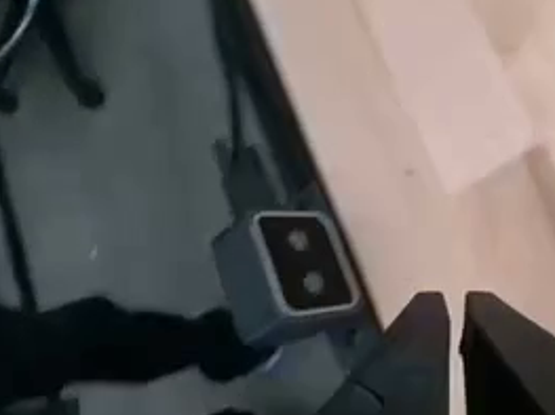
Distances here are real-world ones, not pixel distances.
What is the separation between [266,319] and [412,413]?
0.189 meters

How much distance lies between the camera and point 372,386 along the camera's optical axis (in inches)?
2.86

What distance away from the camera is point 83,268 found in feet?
5.949

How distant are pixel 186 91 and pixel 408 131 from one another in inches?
53.56

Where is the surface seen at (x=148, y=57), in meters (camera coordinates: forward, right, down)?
(1.689, -0.292, -0.353)

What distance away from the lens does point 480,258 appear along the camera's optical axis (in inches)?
10.03

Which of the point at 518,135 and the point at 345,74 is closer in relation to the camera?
the point at 518,135

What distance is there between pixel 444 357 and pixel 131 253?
65.23 inches

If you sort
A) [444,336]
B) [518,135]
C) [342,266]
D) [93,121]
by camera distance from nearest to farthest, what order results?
[444,336]
[518,135]
[342,266]
[93,121]

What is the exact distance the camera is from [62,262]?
1872 mm

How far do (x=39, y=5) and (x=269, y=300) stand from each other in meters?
1.734

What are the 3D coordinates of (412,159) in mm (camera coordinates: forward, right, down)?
(277, 56, -20)

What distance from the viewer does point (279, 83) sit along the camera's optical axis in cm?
32.7

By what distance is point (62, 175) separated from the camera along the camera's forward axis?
1.893m

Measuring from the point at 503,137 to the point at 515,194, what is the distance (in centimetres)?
2.2

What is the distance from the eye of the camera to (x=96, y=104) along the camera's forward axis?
179.0 cm

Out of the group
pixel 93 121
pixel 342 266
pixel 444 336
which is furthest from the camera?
pixel 93 121

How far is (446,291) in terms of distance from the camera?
0.865ft

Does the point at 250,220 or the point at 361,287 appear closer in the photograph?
the point at 250,220

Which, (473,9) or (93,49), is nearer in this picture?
(473,9)

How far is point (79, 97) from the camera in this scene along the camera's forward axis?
180.9 centimetres

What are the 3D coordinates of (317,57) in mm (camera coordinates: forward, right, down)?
(313, 19, -68)

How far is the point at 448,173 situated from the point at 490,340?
0.190 m
